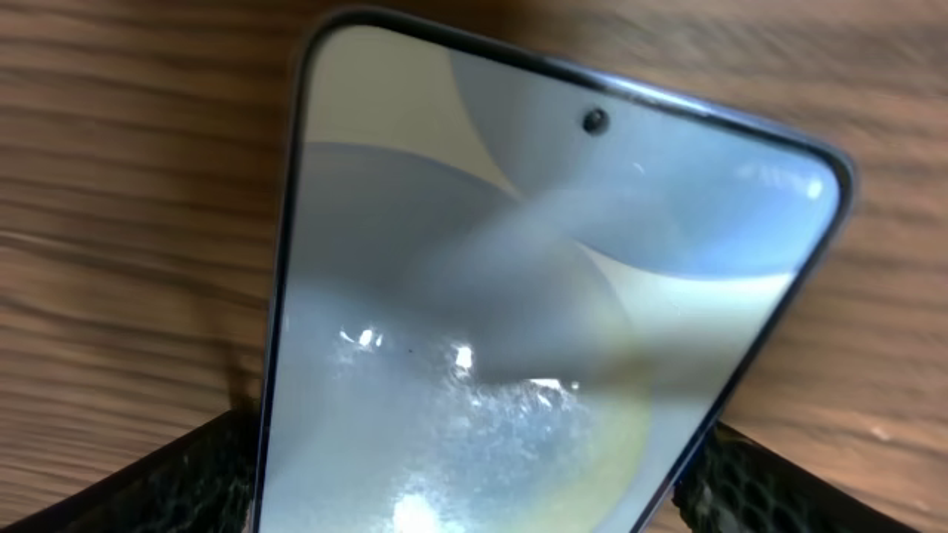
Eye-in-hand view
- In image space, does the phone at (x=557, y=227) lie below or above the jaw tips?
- above
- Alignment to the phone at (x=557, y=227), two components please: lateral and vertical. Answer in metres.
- 0.012 m right / 0.048 m up
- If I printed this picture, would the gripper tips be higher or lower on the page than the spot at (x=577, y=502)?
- higher
